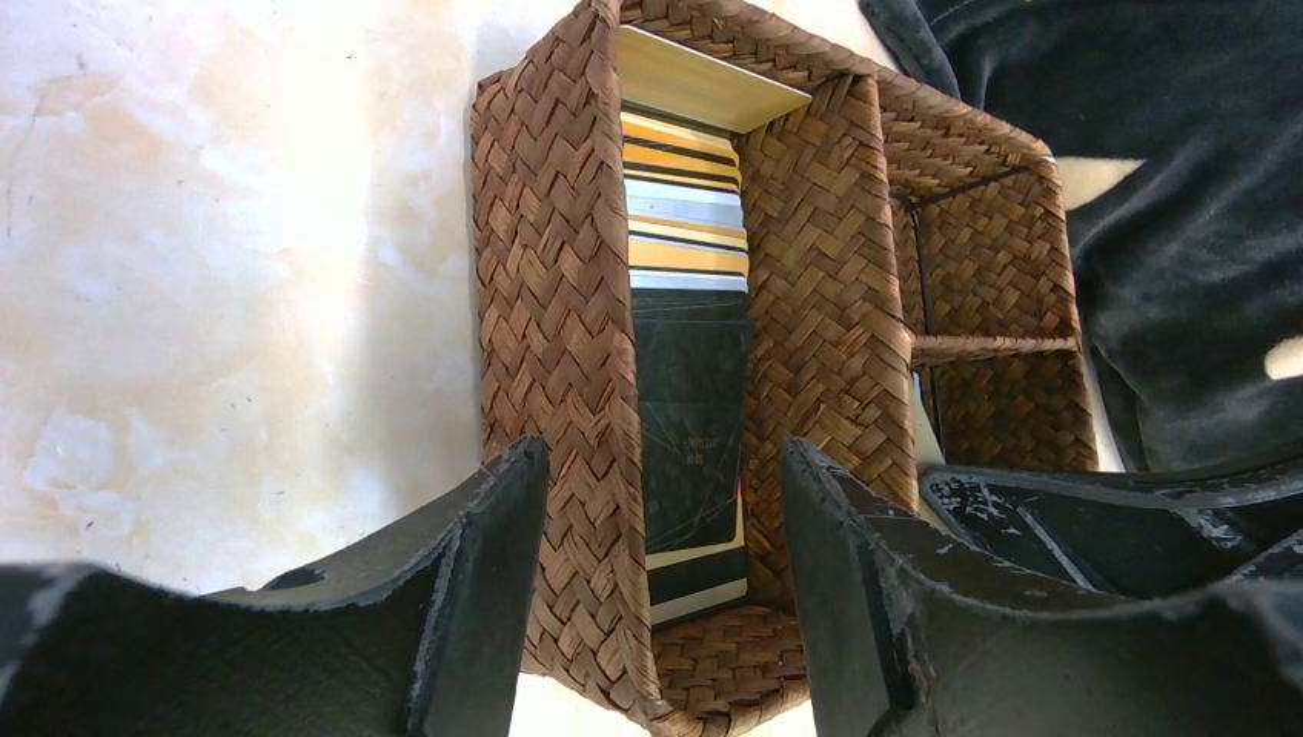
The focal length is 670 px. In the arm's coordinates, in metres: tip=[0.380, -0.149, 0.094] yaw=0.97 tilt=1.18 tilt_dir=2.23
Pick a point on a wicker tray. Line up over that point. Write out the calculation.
Wicker tray: pixel (835, 352)
Spot straight below the gripper: (516, 469)
Gap right in the picture ~ 0.093 m
Gap up in the picture ~ 0.042 m
Picture right, in the arm's axes = (cos(yaw), sin(yaw)) = (cos(0.97), sin(0.97)) = (0.565, 0.825)
Picture up, in the arm's axes = (-sin(yaw), cos(yaw)) = (-0.825, 0.565)
Move = gap right * picture right + gap up * picture up = 0.093 * (0.565, 0.825) + 0.042 * (-0.825, 0.565) = (0.018, 0.100) m
Target = tip + move = (0.380, -0.149) + (0.018, 0.100) = (0.398, -0.049) m
Length of the move = sqrt(0.018**2 + 0.100**2) = 0.102 m
Lined up before the move (within 0.02 m)? 0.102 >= 0.02, so no
